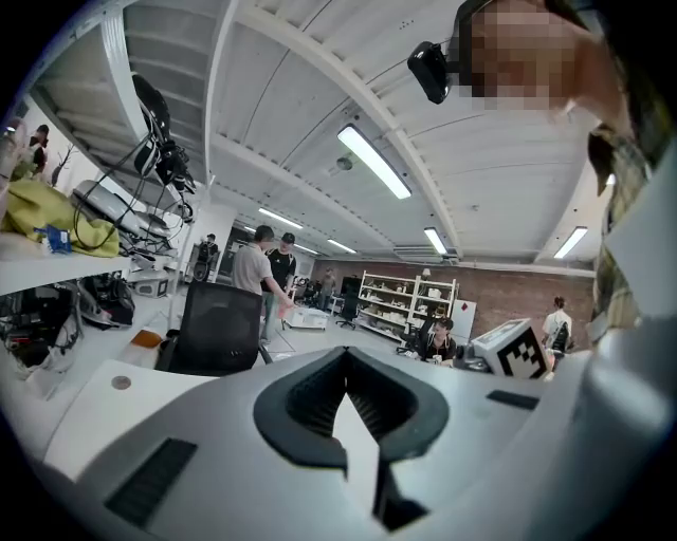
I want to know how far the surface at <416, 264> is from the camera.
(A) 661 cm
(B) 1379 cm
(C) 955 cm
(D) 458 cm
(D) 458 cm
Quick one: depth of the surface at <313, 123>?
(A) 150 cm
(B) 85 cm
(A) 150 cm
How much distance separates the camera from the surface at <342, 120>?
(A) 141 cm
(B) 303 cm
(A) 141 cm
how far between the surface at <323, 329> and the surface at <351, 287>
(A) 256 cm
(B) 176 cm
(B) 176 cm
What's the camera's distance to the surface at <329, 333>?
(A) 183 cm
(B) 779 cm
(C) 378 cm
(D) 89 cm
(C) 378 cm
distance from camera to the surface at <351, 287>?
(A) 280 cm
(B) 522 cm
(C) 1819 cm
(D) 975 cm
(B) 522 cm
